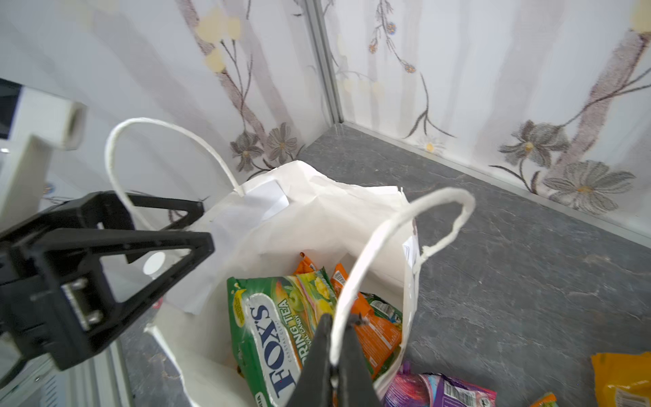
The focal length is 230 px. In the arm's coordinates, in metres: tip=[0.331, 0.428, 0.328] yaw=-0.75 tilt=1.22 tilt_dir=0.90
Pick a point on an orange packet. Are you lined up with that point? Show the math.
Orange packet: pixel (378, 334)
Spot straight below the gripper: (384, 392)
Offset right in the image ≈ 0.006 m (measured in the arm's xy plane; from this camera angle, the point appears left of the landing spot)
Offset up in the image ≈ 0.051 m
Image right, in the arm's axes = (cos(yaw), sin(yaw)) = (cos(-0.75), sin(-0.75)) = (0.732, -0.682)
Image up, in the arm's axes = (-sin(yaw), cos(yaw)) = (0.682, 0.732)
Move = offset right * image right + offset up * image up = 0.006 * (0.732, -0.682) + 0.051 * (0.682, 0.732) = (0.039, 0.033) m
Goal = tip + move = (0.331, 0.428) + (0.039, 0.033) = (0.370, 0.461) m
Distance to move = sqrt(0.039^2 + 0.033^2) = 0.051 m
Lined up (within 0.02 m)? 0.051 >= 0.02, so no
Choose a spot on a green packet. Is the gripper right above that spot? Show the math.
Green packet: pixel (276, 307)
Spot straight below the gripper: (384, 392)
Offset right in the image ≈ -0.079 m
Offset up in the image ≈ 0.048 m
Image right, in the arm's axes = (cos(yaw), sin(yaw)) = (cos(-0.75), sin(-0.75)) = (0.732, -0.682)
Image up, in the arm's axes = (-sin(yaw), cos(yaw)) = (0.682, 0.732)
Move = offset right * image right + offset up * image up = -0.079 * (0.732, -0.682) + 0.048 * (0.682, 0.732) = (-0.025, 0.089) m
Goal = tip + move = (0.331, 0.428) + (-0.025, 0.089) = (0.306, 0.517) m
Distance to move = sqrt((-0.025)^2 + 0.089^2) = 0.092 m
Lined up (within 0.02 m)? 0.092 >= 0.02, so no
